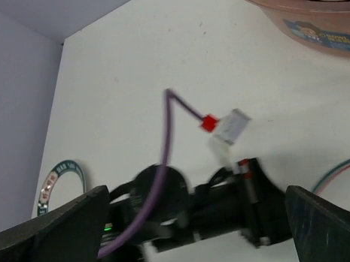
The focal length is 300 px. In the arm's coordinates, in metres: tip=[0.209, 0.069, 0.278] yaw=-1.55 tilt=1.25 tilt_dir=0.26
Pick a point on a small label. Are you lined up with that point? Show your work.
Small label: pixel (346, 39)
Where the gripper would land if lowered vertically: (331, 224)
Error right in the image: about 0.063 m
Error up in the image: about 0.203 m
Image right, in the arm's axes = (cos(yaw), sin(yaw)) = (cos(-1.55), sin(-1.55)) = (0.021, -1.000)
Image up, in the arm's axes = (-sin(yaw), cos(yaw)) = (1.000, 0.021)
Move = error right * image right + error up * image up = 0.063 * (0.021, -1.000) + 0.203 * (1.000, 0.021) = (0.204, -0.059) m
Target = tip + move = (0.209, 0.069) + (0.204, -0.059) = (0.413, 0.010) m
Length of the move = sqrt(0.204^2 + (-0.059)^2) = 0.212 m
Lined up (within 0.02 m)? 0.212 >= 0.02, so no
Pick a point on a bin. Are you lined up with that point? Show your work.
Bin: pixel (331, 20)
Where the gripper would land if lowered vertically: (331, 224)
Error right in the image: about 0.056 m
Error up in the image: about 0.200 m
Image right, in the arm's axes = (cos(yaw), sin(yaw)) = (cos(-1.55), sin(-1.55)) = (0.021, -1.000)
Image up, in the arm's axes = (-sin(yaw), cos(yaw)) = (1.000, 0.021)
Move = error right * image right + error up * image up = 0.056 * (0.021, -1.000) + 0.200 * (1.000, 0.021) = (0.201, -0.052) m
Target = tip + move = (0.209, 0.069) + (0.201, -0.052) = (0.410, 0.017) m
Length of the move = sqrt(0.201^2 + (-0.052)^2) = 0.208 m
Lined up (within 0.02 m)? 0.208 >= 0.02, so no
